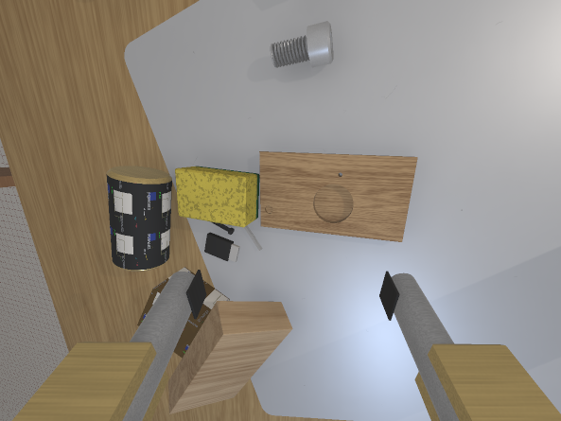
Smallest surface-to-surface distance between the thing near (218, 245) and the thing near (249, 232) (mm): 21 millimetres
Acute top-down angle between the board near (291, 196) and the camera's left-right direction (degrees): 1°
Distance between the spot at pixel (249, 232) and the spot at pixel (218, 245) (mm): 50 millimetres
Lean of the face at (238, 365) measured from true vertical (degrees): 46°
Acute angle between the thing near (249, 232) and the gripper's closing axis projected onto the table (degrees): 56°
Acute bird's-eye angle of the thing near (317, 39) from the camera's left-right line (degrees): 7°
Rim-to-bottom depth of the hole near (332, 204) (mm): 8 millimetres
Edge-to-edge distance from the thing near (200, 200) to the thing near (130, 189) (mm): 19 millimetres
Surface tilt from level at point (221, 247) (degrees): 0°
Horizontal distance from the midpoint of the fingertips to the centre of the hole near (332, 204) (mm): 3 millimetres
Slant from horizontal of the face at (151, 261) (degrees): 64°
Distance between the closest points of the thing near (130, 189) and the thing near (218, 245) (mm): 48 millimetres
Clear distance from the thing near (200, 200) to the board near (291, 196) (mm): 6 millimetres
